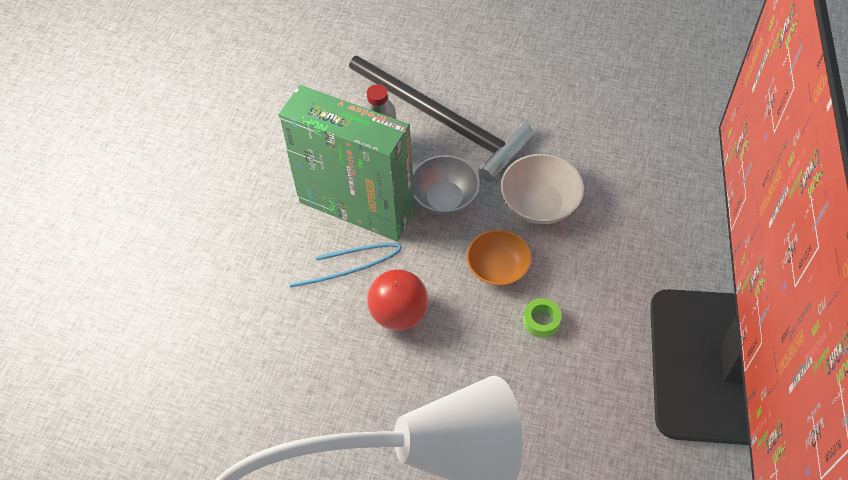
Query: Looking at this photo, what's the depth of the box at <349, 161>?
[A] 1.3 m
[B] 2.6 m
[C] 0.9 m
[D] 1.8 m
Result: A
Query: The bowl at <498, 257> to the monitor at <771, 267>, how far?
[A] 0.4 m
[B] 0.2 m
Result: A
Query: Would the monitor at <771, 267> be farther from the viewpoint than the spot at pixel <634, 299>?
[A] No
[B] Yes
Result: A
Query: In terms of distance to the camera, which is greater: the spot at pixel <469, 395> or the spot at pixel <235, 102>?
[A] the spot at pixel <469, 395>
[B] the spot at pixel <235, 102>
Result: B
Query: depth of the bowl at <498, 257>
[A] 0.3 m
[B] 0.5 m
[C] 0.9 m
[D] 1.4 m
Result: D
Query: How far is the box at <349, 161> to the spot at pixel <469, 395>?
[A] 1.1 m
[B] 0.5 m
[C] 0.3 m
[D] 2.3 m
Result: B
Query: which one closer to camera, the spot at pixel <418, 175> or the spot at pixel <62, 32>?
[A] the spot at pixel <62, 32>
[B] the spot at pixel <418, 175>
Result: B
